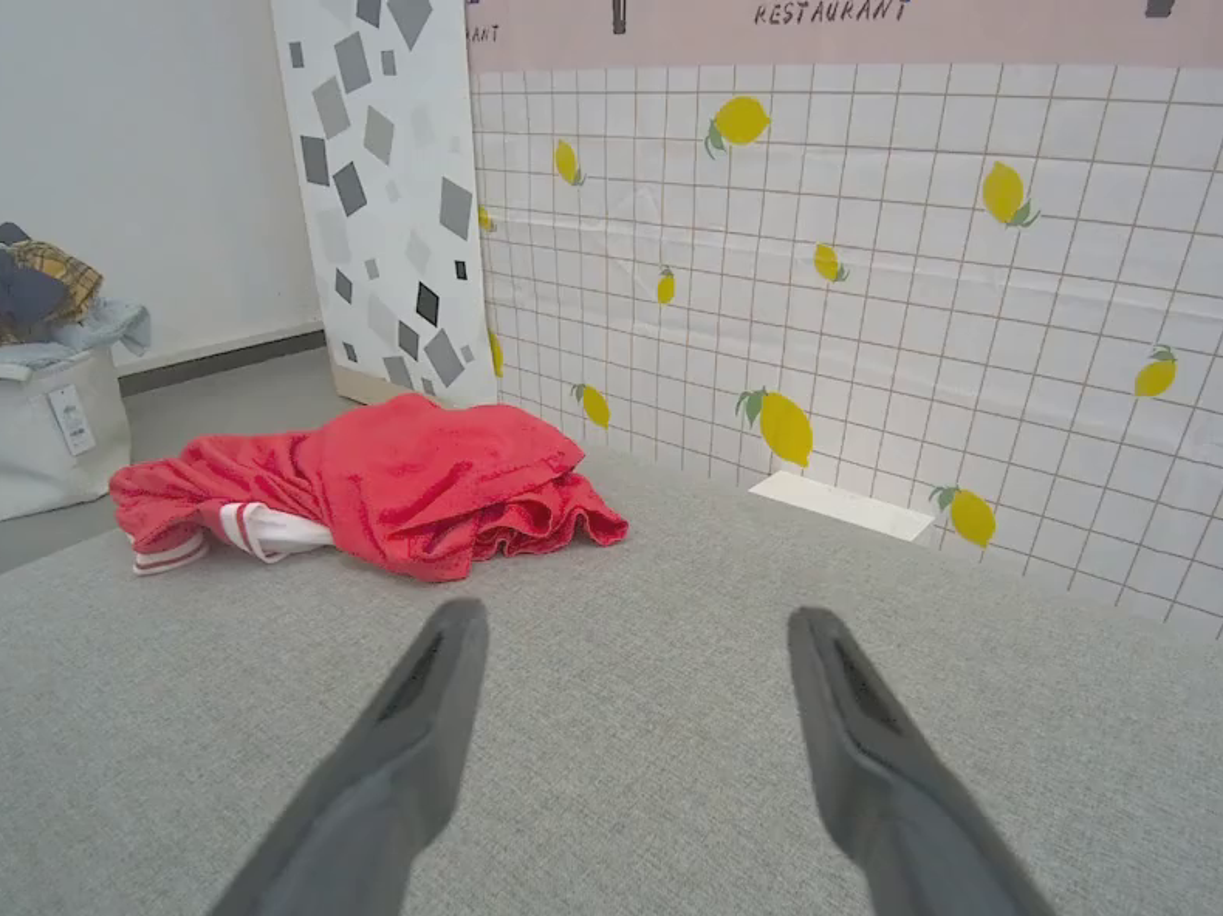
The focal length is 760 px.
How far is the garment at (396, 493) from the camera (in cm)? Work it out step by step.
Actual span ≈ 24.7 cm
Opposite edges: (134, 550), (582, 454)
Apparent span = sqrt((582 - 134)^2 + (550 - 454)^2) = 458 px
Distance from the camera = focal length * actual span / apparent span = 760 * 24.7 / 458 = 41.0 cm
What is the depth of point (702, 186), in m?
0.937
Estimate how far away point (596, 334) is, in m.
1.139
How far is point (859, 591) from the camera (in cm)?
37.5
